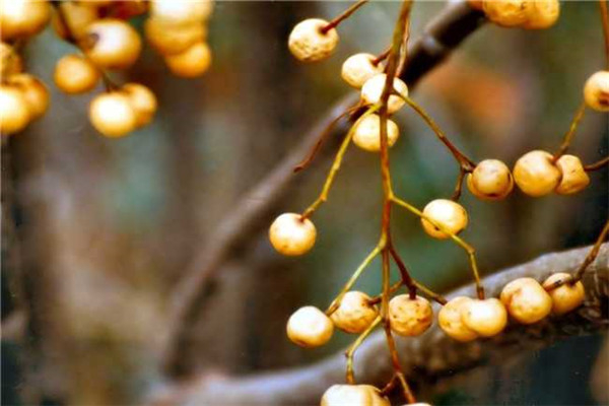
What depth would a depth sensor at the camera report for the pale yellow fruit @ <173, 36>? 36.7 centimeters.
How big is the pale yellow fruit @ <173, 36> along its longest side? 1.4 centimeters.
